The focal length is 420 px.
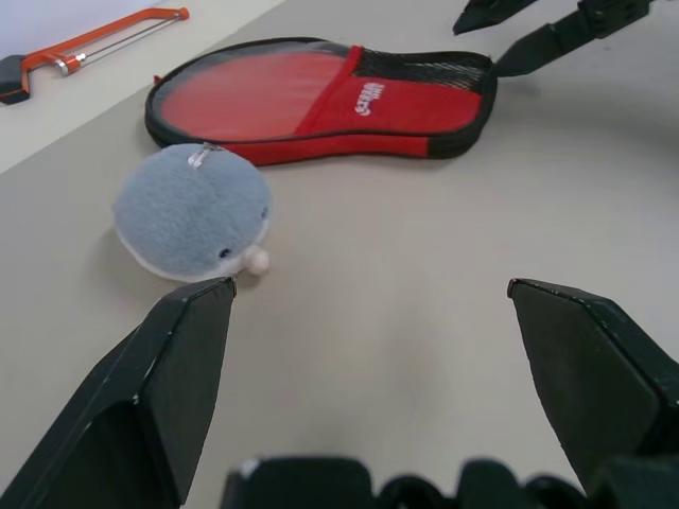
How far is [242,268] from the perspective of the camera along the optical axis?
0.709 ft

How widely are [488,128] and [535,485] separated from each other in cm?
31.8

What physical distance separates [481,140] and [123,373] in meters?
0.31

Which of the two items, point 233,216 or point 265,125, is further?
point 265,125

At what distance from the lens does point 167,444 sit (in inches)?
2.47

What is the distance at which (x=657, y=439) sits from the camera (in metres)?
0.06

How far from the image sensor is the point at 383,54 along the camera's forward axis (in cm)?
37.2

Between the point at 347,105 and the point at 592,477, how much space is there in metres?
0.30

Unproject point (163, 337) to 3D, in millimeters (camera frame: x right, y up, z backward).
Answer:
(-28, -13, -67)

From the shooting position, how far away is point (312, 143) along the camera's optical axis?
0.30 m

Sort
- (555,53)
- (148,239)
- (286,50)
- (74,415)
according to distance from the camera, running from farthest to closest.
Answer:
(286,50) > (555,53) > (148,239) > (74,415)

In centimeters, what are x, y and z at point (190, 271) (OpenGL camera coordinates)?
(-7.1, -0.8, -20.1)

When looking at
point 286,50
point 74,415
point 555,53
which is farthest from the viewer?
point 286,50

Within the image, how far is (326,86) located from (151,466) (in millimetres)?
345

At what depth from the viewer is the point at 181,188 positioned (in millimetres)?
200

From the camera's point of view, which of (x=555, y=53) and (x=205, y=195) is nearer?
(x=205, y=195)

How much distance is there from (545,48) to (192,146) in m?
0.26

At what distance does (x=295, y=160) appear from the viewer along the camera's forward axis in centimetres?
31.4

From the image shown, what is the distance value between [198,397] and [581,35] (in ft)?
1.11

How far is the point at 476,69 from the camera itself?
0.34 meters

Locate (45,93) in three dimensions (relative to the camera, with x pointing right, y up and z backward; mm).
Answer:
(-339, 187, -476)

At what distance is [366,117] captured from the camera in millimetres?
314

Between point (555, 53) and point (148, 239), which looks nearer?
point (148, 239)
